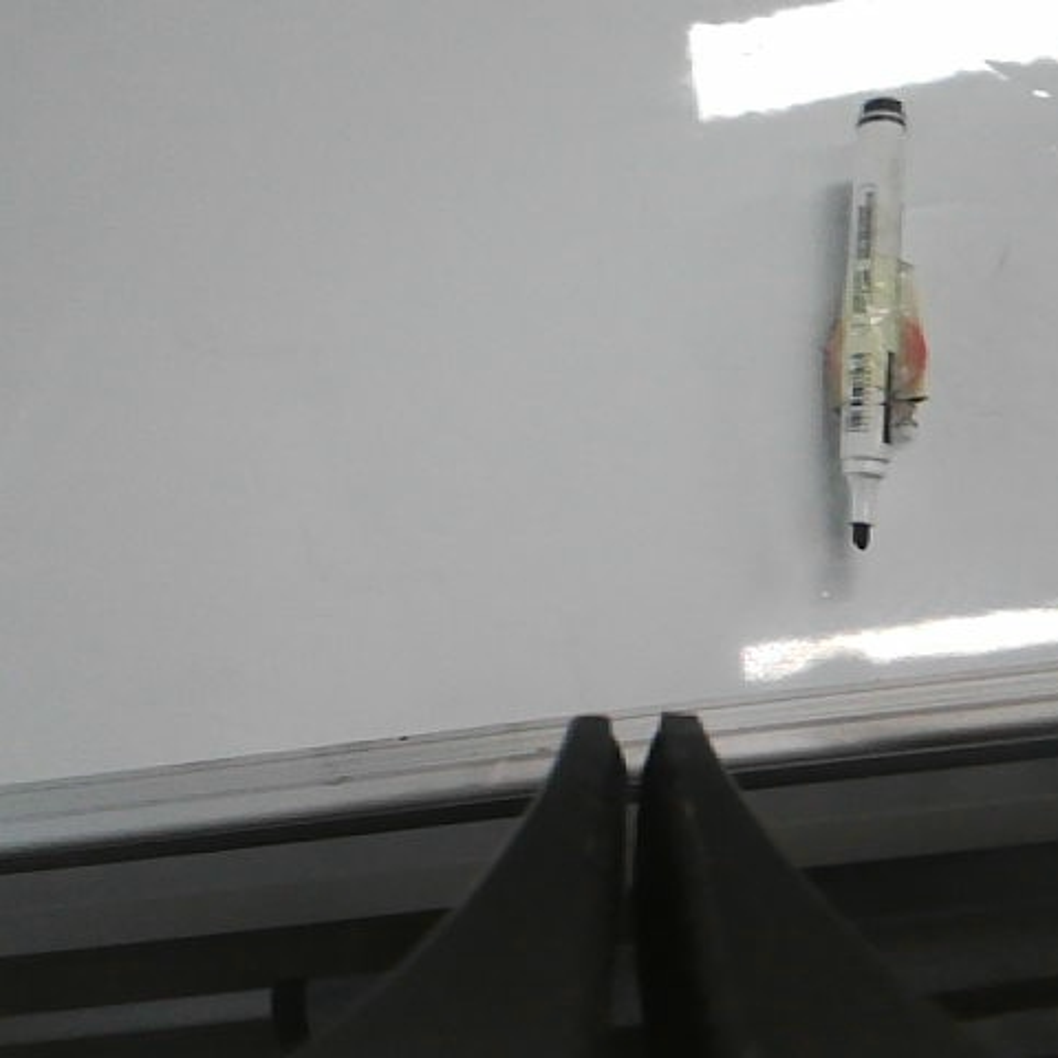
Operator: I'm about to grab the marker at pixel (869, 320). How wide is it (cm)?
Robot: 1.7 cm
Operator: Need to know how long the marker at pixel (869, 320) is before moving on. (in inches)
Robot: 5.3 in
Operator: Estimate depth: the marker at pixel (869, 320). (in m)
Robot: 0.318 m
